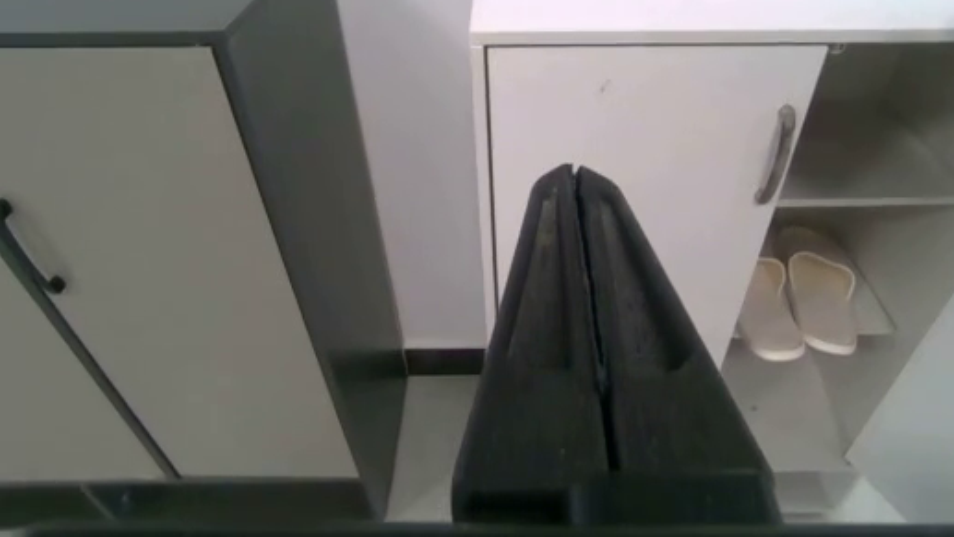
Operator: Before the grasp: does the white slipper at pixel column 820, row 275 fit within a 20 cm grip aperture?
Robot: Yes.
